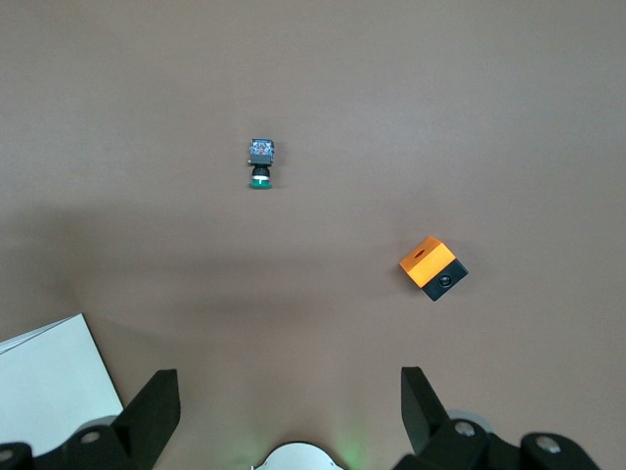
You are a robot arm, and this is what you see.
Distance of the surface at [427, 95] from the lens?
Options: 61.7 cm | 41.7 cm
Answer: 61.7 cm
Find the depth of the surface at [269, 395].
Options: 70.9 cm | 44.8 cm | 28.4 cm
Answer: 70.9 cm
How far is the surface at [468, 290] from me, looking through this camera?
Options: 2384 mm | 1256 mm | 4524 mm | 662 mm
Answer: 662 mm
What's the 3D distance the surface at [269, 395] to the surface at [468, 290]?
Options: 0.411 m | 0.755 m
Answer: 0.411 m
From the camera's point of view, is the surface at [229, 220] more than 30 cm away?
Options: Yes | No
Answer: Yes
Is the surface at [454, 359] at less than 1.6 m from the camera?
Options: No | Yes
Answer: Yes
